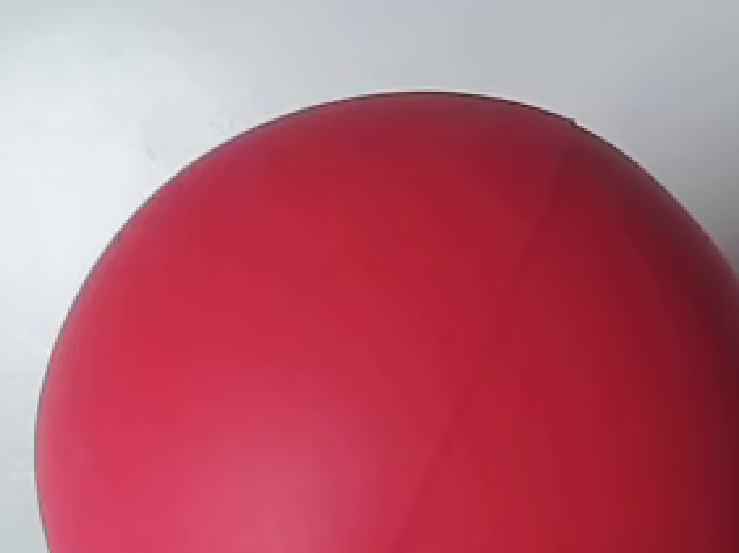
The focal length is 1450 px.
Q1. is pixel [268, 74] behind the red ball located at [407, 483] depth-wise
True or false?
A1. true

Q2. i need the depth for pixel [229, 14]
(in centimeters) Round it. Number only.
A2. 21

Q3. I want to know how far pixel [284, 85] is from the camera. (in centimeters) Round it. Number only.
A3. 21

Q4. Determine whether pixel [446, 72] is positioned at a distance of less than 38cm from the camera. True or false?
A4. true

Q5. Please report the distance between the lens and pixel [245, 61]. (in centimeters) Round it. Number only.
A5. 21

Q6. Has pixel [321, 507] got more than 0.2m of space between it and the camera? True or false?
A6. false

